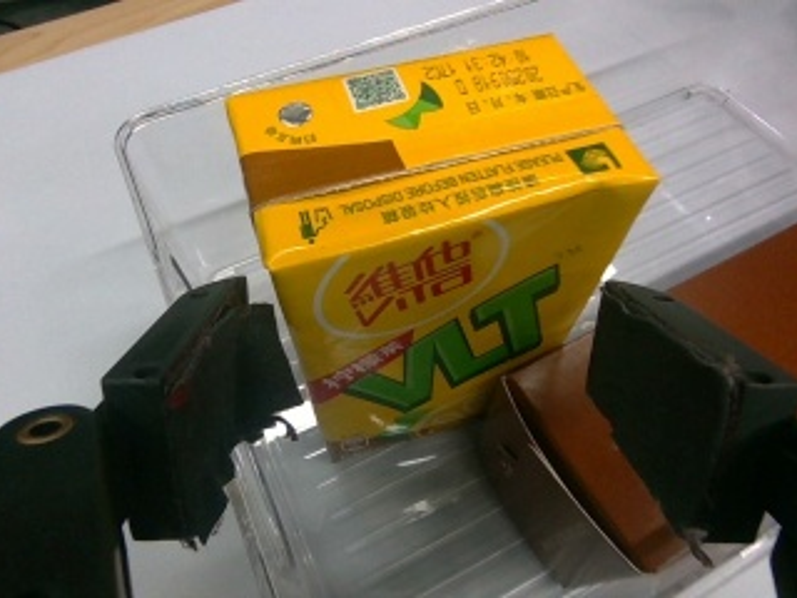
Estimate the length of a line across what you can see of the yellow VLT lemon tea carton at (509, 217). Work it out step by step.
Real size ≈ 6.2 cm
Edge pixels: (273, 279), (656, 180)
Apparent size = √((656 - 273)² + (279 - 180)²) = 396 px
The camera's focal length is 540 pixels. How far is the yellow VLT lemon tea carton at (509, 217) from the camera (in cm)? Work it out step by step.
Depth = focal length · real size / apparent size = 540 · 6.2 / 396 = 8.5 cm
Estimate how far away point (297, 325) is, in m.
0.091
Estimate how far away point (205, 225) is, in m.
0.228
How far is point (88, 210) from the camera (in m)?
0.234
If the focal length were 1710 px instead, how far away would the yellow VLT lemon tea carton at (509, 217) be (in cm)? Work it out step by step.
Depth = focal length · real size / apparent size = 1710 · 6.2 / 396 = 26.8 cm
